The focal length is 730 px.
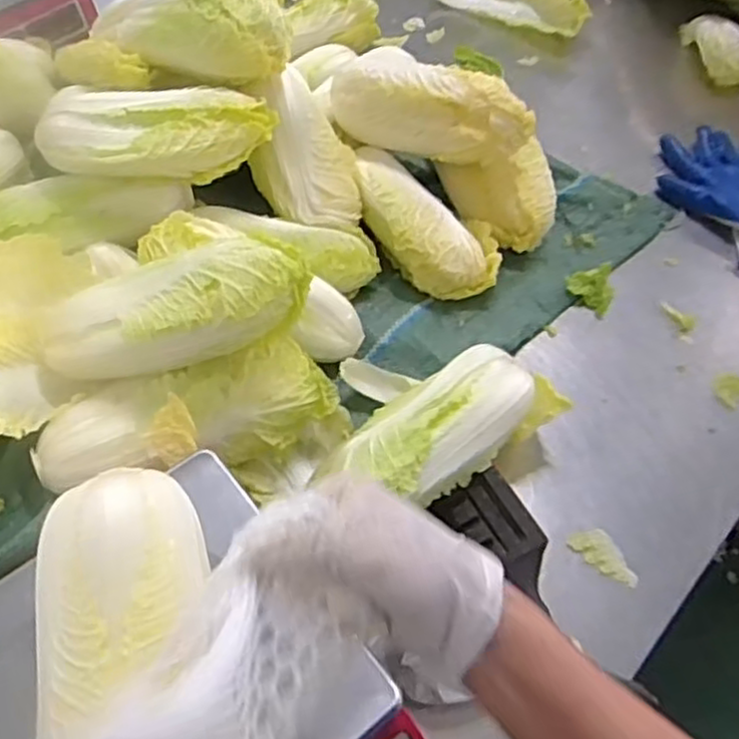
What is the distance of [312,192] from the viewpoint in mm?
775

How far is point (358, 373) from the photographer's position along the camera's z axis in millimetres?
688

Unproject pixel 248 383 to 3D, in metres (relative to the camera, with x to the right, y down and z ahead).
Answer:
(-0.103, 0.011, 0.608)

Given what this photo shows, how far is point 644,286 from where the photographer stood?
824mm

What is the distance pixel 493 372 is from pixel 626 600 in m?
0.206

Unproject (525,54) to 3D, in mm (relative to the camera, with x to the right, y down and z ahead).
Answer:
(224, -457, 1065)

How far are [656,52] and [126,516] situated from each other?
45.48 inches

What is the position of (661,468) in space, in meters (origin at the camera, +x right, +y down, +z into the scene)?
(0.260, 0.087, 0.709)

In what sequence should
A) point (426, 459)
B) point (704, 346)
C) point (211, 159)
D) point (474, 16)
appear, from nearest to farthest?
point (426, 459) → point (211, 159) → point (704, 346) → point (474, 16)

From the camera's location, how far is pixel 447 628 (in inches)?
13.53

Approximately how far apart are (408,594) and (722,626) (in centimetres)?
133.2

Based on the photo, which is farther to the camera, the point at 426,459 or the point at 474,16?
the point at 474,16

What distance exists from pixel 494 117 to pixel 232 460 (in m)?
0.430

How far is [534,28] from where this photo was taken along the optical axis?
42.45 inches

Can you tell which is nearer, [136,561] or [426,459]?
[136,561]

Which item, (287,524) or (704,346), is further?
(704,346)

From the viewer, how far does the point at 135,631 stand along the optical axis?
1.268ft

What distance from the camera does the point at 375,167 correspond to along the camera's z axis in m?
0.788

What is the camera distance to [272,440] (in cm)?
62.5

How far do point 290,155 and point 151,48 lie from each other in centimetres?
19.6

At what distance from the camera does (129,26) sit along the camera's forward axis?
762 millimetres

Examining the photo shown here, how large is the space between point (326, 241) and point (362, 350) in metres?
0.118

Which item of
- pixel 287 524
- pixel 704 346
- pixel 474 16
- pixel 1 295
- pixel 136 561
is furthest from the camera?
pixel 474 16
